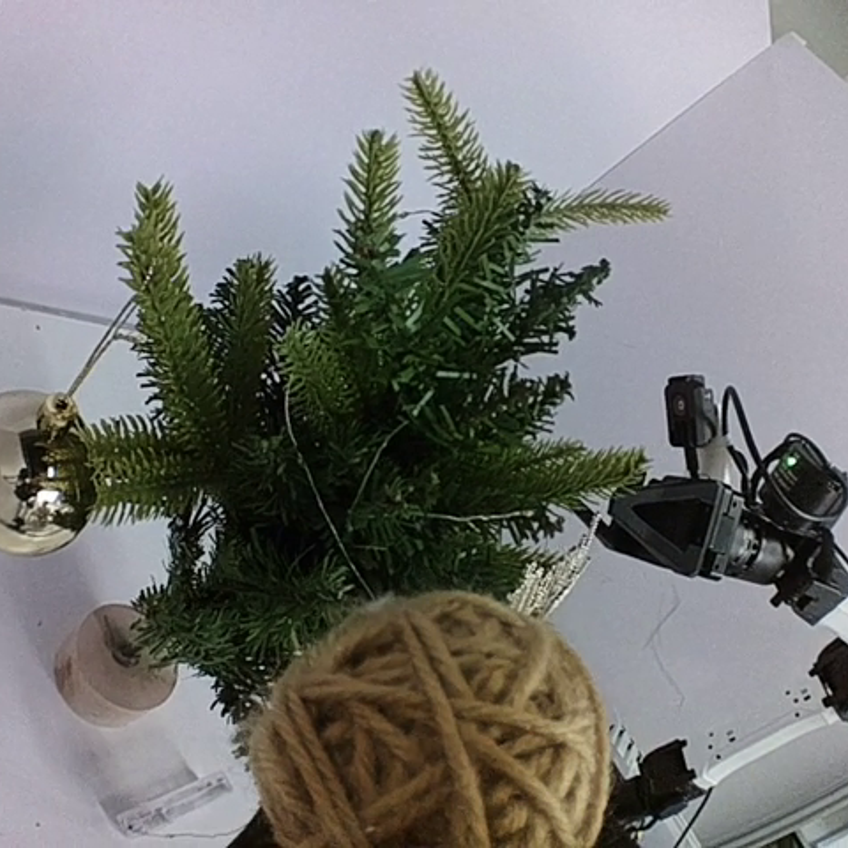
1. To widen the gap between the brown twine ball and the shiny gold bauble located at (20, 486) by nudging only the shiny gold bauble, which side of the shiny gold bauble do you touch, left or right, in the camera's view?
right
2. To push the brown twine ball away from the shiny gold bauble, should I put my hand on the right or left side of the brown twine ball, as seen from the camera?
left
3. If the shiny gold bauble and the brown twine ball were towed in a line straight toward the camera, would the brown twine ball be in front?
yes
